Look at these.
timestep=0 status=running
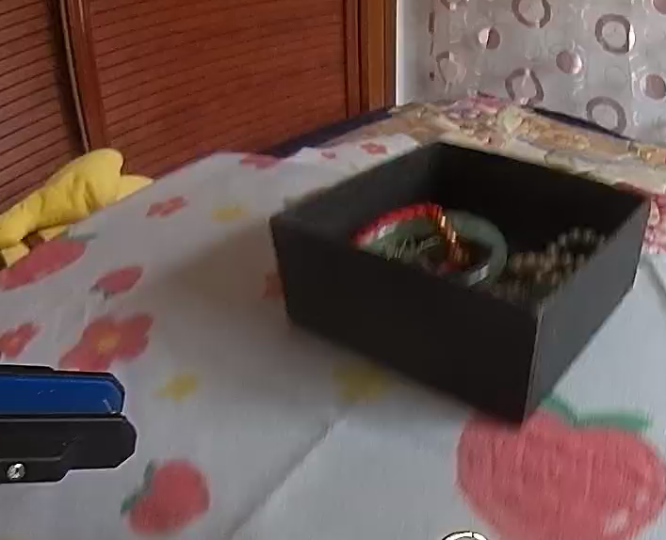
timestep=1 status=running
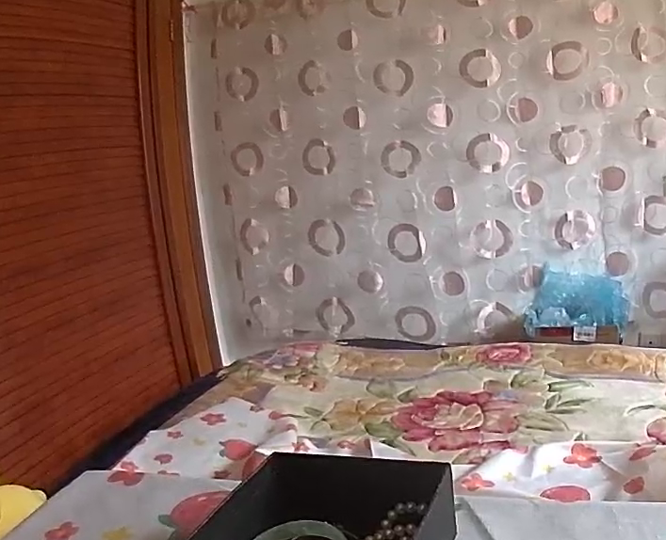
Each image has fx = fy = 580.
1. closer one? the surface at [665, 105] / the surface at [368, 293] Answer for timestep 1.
The surface at [665, 105], by the look of it.
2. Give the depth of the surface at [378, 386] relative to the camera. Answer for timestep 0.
I'd say 23.5 cm.
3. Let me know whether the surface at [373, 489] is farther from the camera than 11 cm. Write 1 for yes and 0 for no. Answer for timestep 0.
1
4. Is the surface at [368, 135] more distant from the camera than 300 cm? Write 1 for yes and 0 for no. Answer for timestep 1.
0
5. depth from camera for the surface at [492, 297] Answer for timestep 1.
Approximately 215.1 cm.
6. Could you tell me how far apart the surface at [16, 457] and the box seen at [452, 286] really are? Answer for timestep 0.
I'd say 14.8 cm.
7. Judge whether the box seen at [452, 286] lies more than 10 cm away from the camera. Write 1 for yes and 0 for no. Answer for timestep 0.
1
